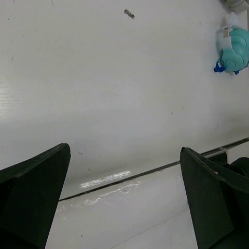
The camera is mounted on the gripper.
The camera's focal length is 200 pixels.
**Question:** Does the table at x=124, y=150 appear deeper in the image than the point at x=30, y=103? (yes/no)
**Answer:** yes

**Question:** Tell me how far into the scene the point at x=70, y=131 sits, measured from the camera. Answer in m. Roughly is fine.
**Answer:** Maybe 0.41 m.

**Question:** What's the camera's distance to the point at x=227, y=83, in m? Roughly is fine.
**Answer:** Roughly 0.70 m.

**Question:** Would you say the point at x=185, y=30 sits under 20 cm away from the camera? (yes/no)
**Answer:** no

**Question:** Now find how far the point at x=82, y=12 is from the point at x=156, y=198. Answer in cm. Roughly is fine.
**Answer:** The distance is about 47 cm.

